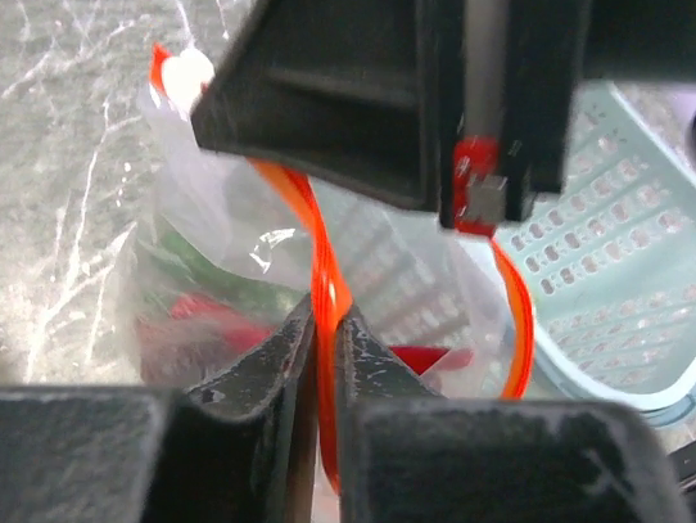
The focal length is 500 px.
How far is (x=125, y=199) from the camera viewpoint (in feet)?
1.161

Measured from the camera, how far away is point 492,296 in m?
0.229

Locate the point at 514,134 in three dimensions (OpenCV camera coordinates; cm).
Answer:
(2.7, -2.1, 8.1)

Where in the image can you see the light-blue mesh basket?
[633,256]

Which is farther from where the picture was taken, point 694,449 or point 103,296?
point 694,449

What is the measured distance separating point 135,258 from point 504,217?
304 mm

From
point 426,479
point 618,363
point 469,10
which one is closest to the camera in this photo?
point 426,479

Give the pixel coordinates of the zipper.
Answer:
(320, 256)

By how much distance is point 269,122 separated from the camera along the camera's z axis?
0.130 m

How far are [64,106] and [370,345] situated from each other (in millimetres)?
353

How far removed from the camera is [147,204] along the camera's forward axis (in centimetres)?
35.8

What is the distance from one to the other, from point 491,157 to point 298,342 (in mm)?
61

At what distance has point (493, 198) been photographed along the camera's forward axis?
8.8 cm

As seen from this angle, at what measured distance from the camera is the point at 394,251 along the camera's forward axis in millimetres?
276

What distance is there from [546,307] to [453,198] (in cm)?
36.8

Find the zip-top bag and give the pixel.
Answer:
[217, 216]

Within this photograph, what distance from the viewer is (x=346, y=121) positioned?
118 mm

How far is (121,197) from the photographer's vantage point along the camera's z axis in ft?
1.162

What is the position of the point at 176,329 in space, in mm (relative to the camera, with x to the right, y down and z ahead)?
(-107, 42, 315)

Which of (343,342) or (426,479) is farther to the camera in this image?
(343,342)
